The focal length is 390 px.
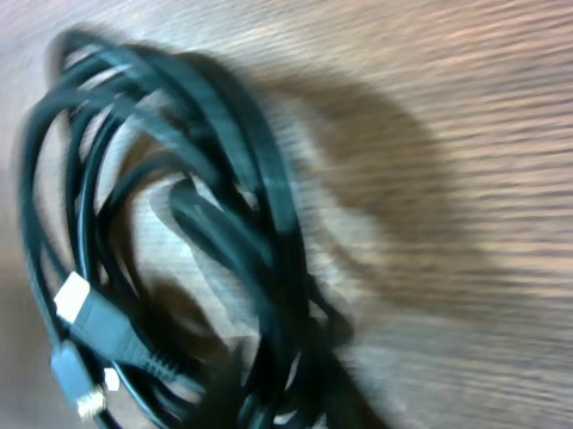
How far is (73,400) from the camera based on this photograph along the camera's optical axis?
6.55 inches

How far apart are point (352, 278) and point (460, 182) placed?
4.0 centimetres

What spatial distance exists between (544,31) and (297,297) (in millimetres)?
93

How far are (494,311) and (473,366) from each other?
16 mm

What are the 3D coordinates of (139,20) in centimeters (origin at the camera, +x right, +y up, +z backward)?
(-5.6, 7.4, -14.5)

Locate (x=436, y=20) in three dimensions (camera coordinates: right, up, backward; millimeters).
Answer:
(39, 51, -100)

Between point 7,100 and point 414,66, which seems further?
point 7,100

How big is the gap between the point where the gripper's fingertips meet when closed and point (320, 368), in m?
0.02

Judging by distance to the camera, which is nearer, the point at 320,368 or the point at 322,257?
the point at 320,368

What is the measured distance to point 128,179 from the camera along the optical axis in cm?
14.8

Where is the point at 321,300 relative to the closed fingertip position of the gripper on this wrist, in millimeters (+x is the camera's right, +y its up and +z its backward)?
(12, 8, -26)

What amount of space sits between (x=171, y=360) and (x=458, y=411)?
96 millimetres

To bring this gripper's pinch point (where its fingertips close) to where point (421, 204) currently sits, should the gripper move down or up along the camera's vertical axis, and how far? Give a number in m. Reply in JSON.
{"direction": "up", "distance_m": 0.037}

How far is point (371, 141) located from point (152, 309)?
0.11m

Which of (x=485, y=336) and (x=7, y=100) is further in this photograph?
(x=7, y=100)

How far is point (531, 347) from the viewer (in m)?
0.10

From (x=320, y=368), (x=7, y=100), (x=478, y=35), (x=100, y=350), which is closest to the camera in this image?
(x=320, y=368)

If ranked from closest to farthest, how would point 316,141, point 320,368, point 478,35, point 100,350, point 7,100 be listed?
point 320,368 < point 478,35 < point 316,141 < point 100,350 < point 7,100

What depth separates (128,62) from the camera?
13.4cm

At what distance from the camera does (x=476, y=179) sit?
0.10 m

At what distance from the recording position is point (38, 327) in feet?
0.62

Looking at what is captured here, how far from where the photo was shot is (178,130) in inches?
4.98

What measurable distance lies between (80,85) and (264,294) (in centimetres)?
11.4

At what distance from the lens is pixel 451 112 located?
10.1cm

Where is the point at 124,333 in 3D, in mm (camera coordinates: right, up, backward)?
(-60, -44, -143)

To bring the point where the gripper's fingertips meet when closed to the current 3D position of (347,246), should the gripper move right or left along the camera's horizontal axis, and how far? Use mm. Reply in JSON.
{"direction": "right", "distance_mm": 19}

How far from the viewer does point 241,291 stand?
0.433ft
